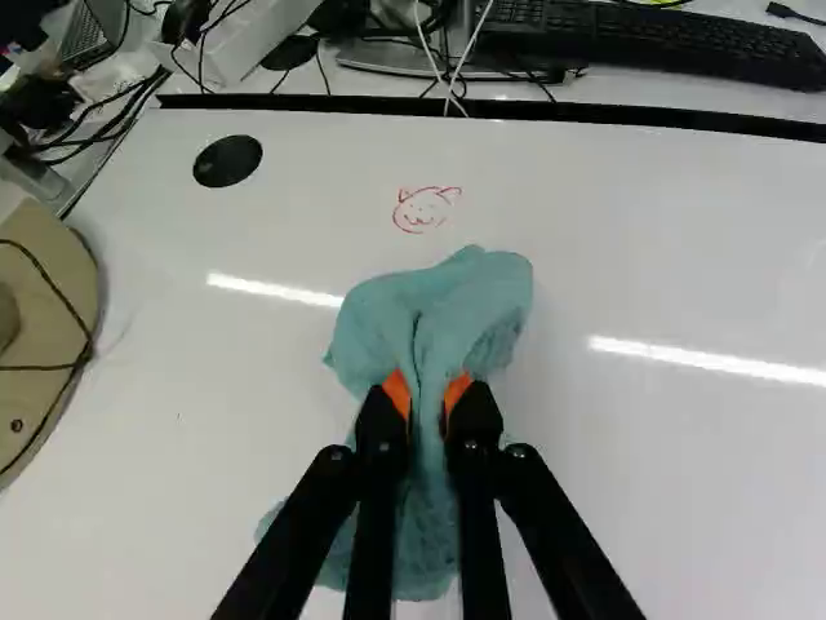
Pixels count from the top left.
the red doodle width, estimated: 6.3 centimetres
nearer to lens (the tabletop / the keyboard): the tabletop
closer to viewer the red doodle vs the green towel: the green towel
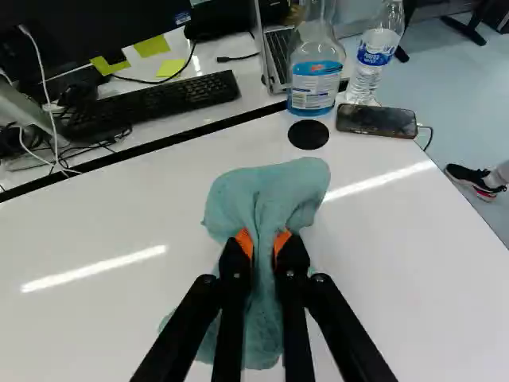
nearer to lens (the round black cover / the open laptop): the round black cover
closer to viewer the spray bottle vs the green towel: the green towel
